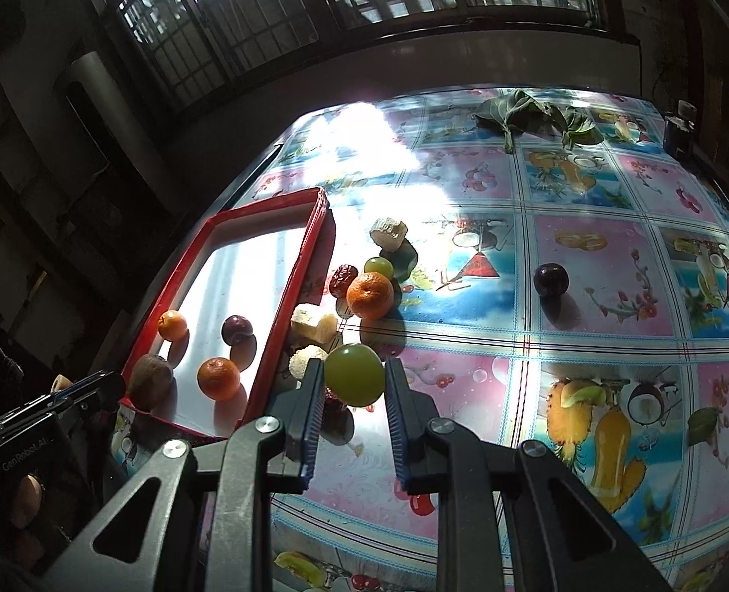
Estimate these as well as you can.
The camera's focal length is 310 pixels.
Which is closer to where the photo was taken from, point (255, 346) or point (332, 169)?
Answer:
point (255, 346)
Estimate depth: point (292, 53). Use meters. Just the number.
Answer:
1.129
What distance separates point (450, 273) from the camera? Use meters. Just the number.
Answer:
0.248
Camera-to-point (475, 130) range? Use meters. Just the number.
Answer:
0.394
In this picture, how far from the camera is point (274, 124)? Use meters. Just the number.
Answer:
1.346
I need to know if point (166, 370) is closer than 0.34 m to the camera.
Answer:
Yes
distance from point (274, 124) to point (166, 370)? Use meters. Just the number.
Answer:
1.477
